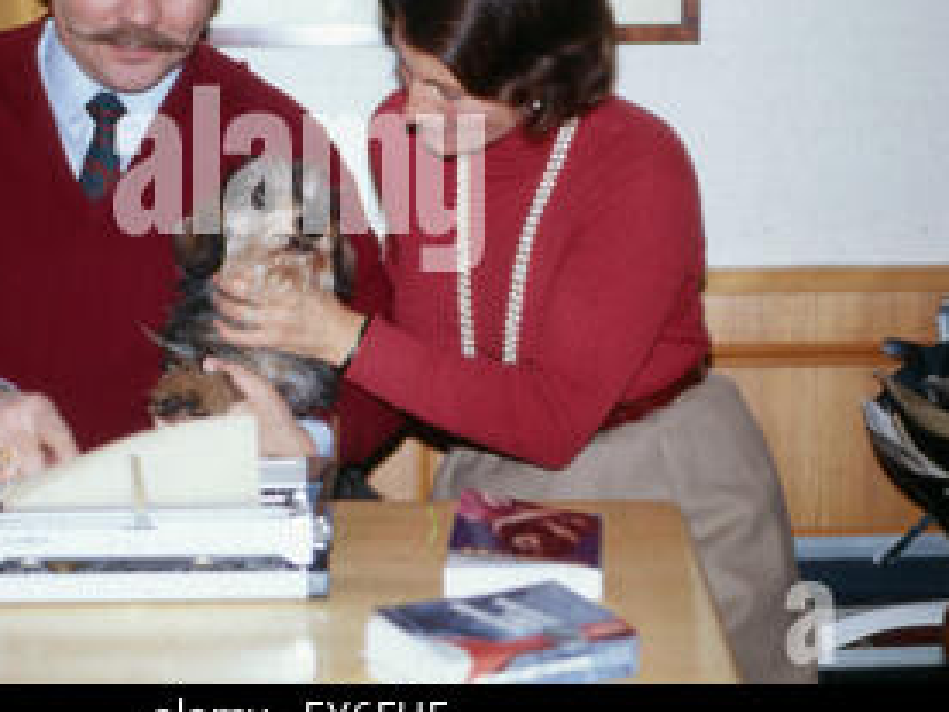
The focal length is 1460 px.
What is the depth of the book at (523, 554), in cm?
149.4
